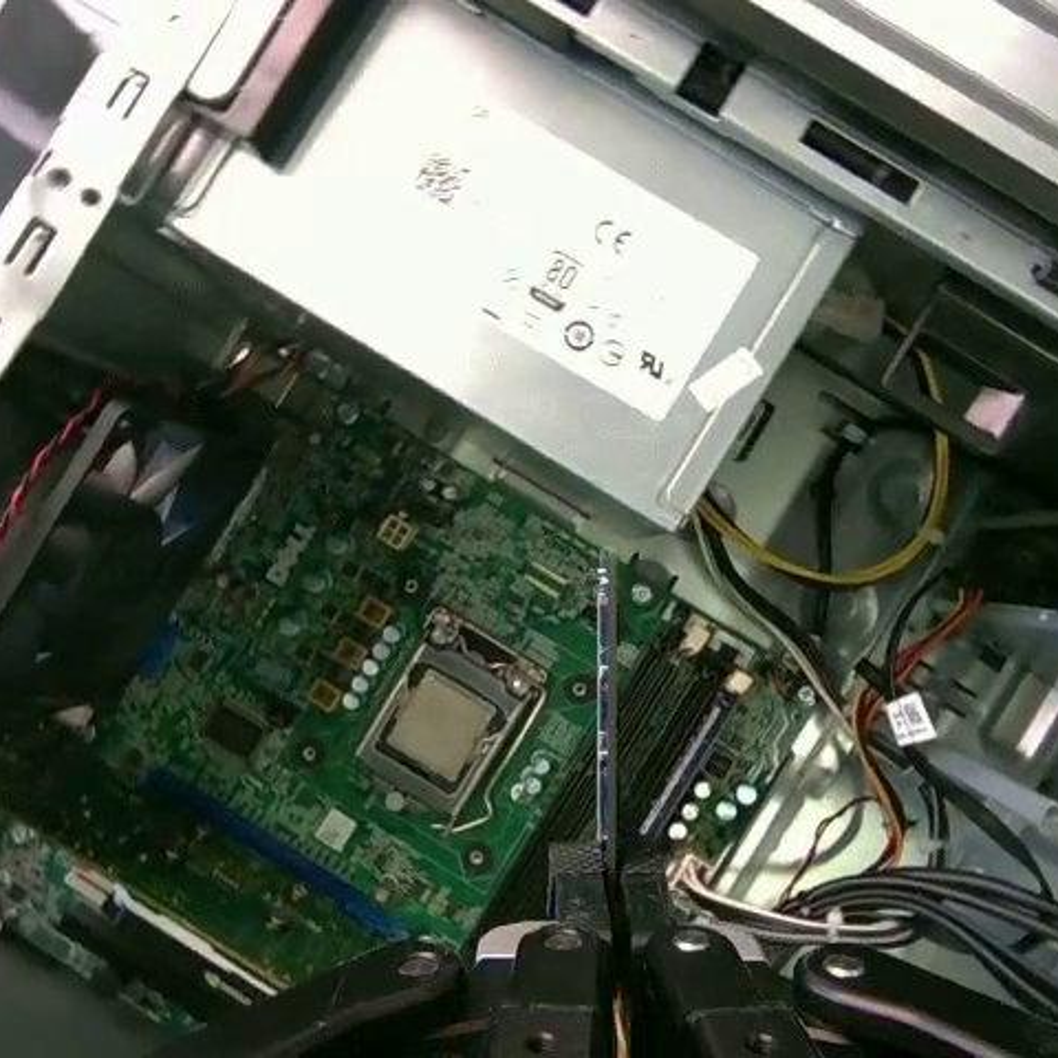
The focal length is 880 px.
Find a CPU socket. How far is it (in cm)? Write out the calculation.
Pixel: (455, 710)
Endpoints: (408, 794), (496, 644)
Apparent span = sqrt((496 - 408)**2 + (794 - 644)**2) = 174 px
Actual span ~ 6.5 cm
Distance = focal length * actual span / apparent span = 880 * 6.5 / 174 = 32.9 cm
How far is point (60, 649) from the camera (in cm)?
23.4
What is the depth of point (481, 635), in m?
0.33
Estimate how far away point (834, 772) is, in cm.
33.6
